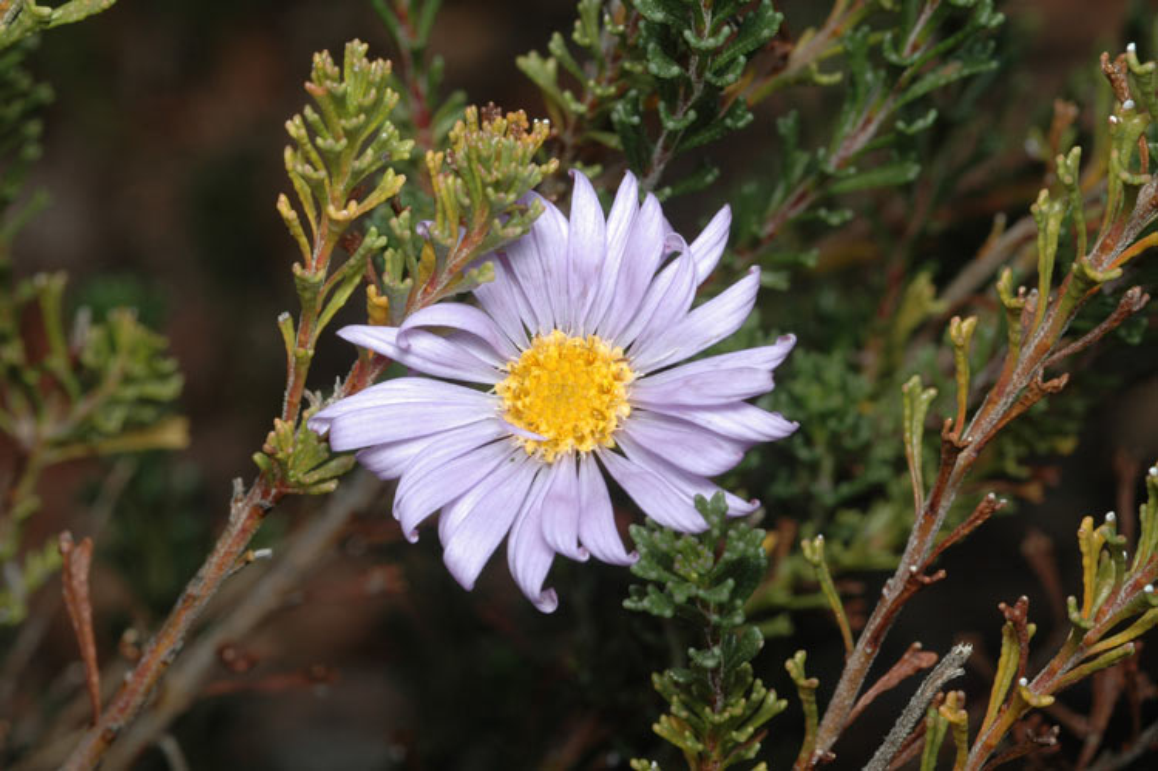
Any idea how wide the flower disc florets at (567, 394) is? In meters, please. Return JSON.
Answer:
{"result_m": 0.010}
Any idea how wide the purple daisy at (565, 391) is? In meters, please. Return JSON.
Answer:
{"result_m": 0.032}
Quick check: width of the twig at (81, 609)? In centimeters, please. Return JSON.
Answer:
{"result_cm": 0.2}
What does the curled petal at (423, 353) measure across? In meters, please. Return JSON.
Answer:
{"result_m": 0.003}
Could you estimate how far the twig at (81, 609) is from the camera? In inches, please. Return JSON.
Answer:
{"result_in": 5.3}
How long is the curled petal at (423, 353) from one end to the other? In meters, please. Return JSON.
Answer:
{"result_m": 0.013}
